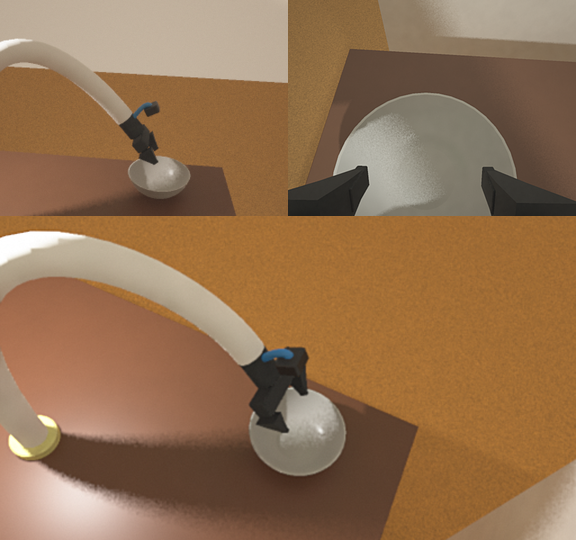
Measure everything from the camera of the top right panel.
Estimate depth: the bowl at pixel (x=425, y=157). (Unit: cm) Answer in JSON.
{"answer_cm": 25.2}

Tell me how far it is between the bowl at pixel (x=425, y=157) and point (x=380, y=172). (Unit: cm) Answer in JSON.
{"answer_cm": 6.3}

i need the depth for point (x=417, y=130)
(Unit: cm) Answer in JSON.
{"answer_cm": 25.9}

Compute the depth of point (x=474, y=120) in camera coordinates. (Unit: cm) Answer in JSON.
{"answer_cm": 23.1}

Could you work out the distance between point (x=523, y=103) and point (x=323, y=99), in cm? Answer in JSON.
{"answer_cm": 137.2}

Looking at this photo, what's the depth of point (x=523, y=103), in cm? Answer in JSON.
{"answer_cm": 30.6}

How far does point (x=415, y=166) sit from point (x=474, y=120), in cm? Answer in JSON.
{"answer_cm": 10.4}

